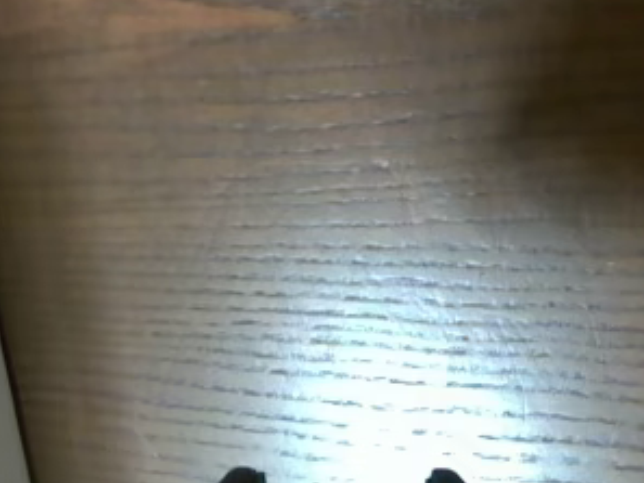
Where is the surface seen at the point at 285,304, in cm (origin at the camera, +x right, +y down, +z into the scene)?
(-0.8, 1.4, 15.7)

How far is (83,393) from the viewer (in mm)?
182

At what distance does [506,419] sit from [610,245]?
0.043m

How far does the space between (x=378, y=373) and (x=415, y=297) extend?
2.0cm

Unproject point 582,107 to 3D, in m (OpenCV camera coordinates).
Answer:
(0.048, -0.024, 0.128)

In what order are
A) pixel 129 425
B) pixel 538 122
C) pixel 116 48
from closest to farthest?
pixel 538 122 < pixel 116 48 < pixel 129 425

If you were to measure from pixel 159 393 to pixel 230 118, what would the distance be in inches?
2.81

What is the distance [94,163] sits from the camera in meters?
0.164

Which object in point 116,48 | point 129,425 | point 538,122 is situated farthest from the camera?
point 129,425

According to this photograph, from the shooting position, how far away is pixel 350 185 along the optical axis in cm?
14.6

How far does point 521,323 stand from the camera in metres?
0.141

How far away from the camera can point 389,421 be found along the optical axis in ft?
0.512

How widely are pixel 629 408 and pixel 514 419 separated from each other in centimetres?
2.3

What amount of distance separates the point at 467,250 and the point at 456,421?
0.127ft

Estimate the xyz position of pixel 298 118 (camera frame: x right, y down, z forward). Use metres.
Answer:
(-0.005, -0.025, 0.146)

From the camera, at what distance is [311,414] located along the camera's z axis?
162 mm

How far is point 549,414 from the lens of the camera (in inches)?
5.67

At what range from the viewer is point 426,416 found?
0.502 ft

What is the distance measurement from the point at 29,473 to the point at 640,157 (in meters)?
0.175

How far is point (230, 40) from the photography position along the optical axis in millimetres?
147

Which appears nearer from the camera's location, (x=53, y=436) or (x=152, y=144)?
(x=152, y=144)

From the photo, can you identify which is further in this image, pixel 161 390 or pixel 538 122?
pixel 161 390

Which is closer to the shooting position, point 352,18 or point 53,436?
point 352,18
